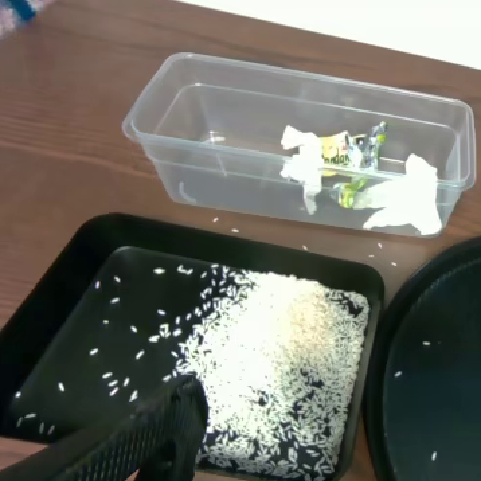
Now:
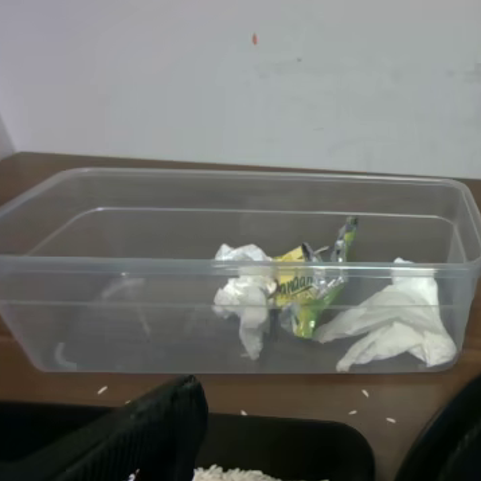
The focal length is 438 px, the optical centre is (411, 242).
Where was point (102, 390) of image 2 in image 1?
[215, 219]
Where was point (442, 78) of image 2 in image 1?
out of view
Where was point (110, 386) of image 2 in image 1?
[220, 218]
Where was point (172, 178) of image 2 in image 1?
[251, 68]
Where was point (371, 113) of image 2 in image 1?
out of view
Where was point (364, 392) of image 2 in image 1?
[379, 245]
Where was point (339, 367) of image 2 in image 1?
[364, 227]
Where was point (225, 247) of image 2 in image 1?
[289, 128]
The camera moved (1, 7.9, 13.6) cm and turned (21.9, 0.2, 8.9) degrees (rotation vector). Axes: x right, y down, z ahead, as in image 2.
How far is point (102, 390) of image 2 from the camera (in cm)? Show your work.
Same point in image 1: (215, 219)
Lens distortion: small
Corrected for the turn = (215, 219) rotated by (-21.9, -0.2, -8.9) degrees = (212, 426)
Disparity in x = 212 - 102 = 110 px
Pixels from centre = 212 - 411 = -199 px
Depth = (focal length × move right - pixels from centre × move ahead) / disparity = (438 × 1 - (-199) × 13.6) / 110 = (438 - (-2706.4)) / 110 = 3144.4 / 110 = 28.6 cm
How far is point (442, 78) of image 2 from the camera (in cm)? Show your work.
Same point in image 1: out of view, so can't triangulate
Depth ≈ 54.6 cm
